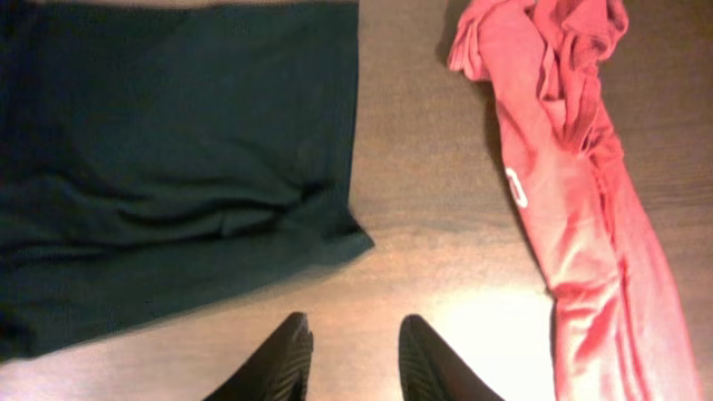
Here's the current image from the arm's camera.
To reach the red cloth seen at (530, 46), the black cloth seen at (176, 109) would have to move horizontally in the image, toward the right.
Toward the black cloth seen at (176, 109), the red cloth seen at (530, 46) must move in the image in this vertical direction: down.
